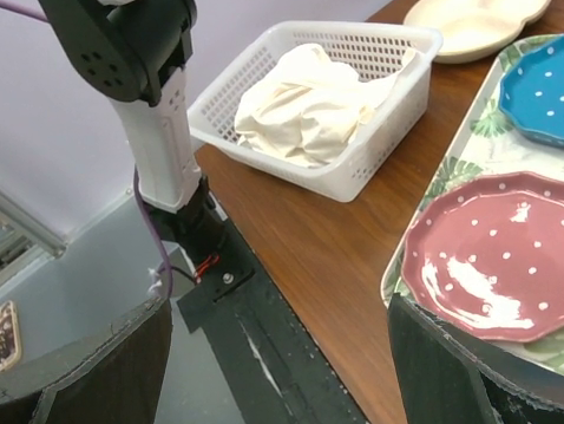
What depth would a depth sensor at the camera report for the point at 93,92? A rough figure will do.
79 cm.
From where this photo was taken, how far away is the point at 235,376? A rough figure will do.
The point at 235,376 sits about 53 cm away.
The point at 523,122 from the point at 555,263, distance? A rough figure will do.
I'd say 20 cm.
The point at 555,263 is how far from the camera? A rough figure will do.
43 cm or so.
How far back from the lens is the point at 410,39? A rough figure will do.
That's 62 cm.
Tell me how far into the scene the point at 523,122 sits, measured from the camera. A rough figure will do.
It's roughly 56 cm from the lens.
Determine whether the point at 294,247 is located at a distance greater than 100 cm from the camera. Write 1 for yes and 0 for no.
0
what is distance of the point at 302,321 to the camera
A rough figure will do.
The depth is 54 cm.
